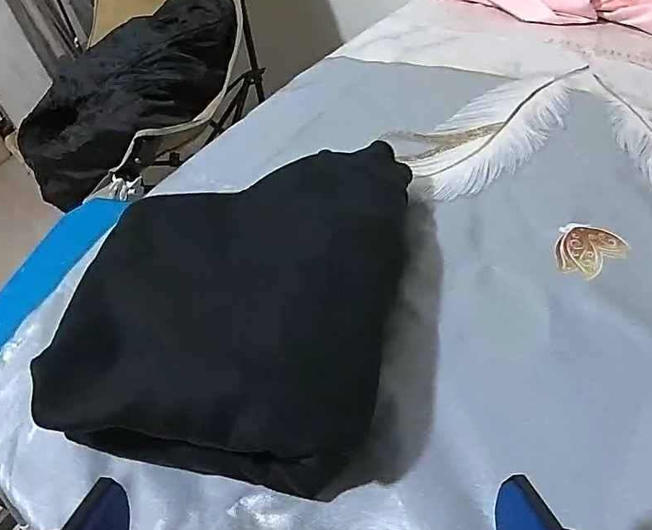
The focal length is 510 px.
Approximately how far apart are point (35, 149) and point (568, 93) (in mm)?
967

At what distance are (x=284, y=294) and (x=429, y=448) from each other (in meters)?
0.108

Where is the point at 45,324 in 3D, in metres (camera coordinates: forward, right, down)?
(0.377, -0.233, 0.042)

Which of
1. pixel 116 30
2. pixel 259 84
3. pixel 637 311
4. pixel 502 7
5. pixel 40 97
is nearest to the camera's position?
pixel 637 311

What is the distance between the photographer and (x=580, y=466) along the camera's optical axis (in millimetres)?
218

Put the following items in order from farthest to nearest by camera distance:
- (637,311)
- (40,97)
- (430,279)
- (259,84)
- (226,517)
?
1. (40,97)
2. (259,84)
3. (430,279)
4. (637,311)
5. (226,517)

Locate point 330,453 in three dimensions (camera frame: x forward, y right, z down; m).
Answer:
(0.218, 0.002, 0.084)

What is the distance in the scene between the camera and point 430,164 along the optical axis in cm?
42.6

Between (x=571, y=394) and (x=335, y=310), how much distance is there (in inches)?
5.36

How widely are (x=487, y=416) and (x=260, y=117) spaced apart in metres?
0.421

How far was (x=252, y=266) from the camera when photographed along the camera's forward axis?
0.283m

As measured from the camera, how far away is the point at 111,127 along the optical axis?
84.4cm

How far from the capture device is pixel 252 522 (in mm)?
230

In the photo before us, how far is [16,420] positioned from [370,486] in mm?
264

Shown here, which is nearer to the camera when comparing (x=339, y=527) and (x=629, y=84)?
(x=339, y=527)

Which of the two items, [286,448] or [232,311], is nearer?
[286,448]

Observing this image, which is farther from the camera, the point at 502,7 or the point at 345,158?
the point at 502,7

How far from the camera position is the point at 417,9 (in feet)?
2.487

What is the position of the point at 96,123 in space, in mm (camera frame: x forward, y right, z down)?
(859, -420, -276)

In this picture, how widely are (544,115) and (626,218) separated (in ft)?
0.531

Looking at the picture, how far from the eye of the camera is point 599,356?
0.850 feet

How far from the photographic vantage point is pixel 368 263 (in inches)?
11.10

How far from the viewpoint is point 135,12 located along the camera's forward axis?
1170 millimetres
